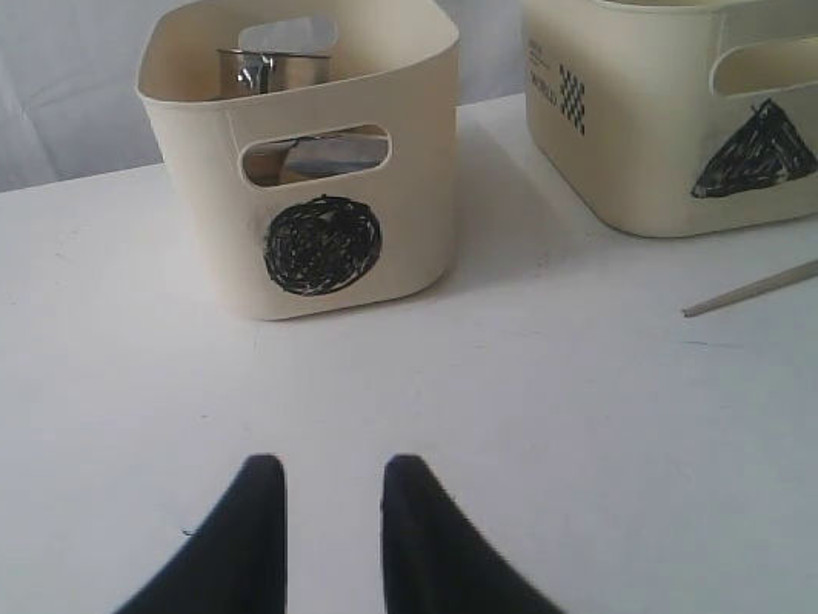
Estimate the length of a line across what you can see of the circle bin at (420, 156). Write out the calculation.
Physical size: about 17.3 cm
Edges: (169, 174), (456, 118)
Size in the image = sqrt((456 - 169)^2 + (174 - 118)^2) = 292 px
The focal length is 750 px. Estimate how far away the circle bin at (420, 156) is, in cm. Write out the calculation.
Distance = focal length * physical size / size in the image = 750 * 17.3 / 292 = 44.4 cm
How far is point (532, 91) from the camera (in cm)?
62.5
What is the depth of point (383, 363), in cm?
44.2
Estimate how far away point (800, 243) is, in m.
0.48
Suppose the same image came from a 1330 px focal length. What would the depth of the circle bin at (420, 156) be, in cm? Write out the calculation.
Distance = focal length * physical size / size in the image = 1330 * 17.3 / 292 = 78.8 cm
